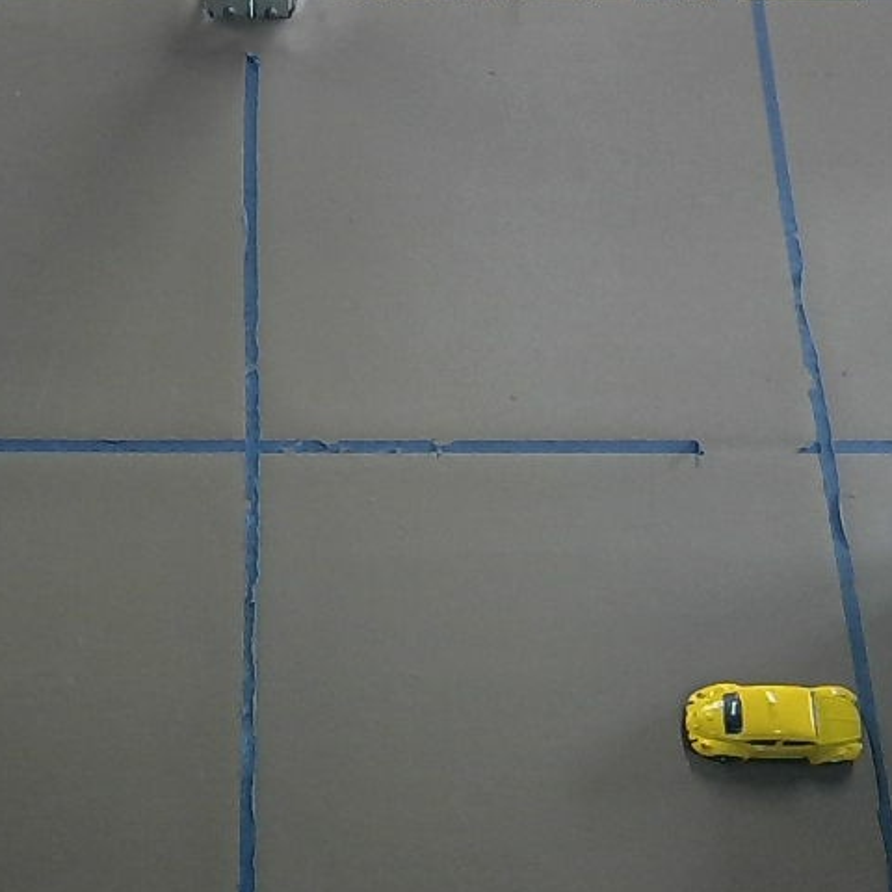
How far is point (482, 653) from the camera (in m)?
0.849
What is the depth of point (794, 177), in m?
0.981
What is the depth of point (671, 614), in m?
0.857
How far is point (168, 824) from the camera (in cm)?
80.5
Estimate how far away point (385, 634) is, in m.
0.853
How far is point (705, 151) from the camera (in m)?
0.988
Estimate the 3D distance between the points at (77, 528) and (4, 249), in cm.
23.1
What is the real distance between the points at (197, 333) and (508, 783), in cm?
38.5
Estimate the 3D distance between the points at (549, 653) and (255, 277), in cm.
34.4
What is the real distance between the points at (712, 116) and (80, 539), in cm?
58.8
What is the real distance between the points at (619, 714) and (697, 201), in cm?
41.0
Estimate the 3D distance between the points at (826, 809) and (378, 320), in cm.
44.5
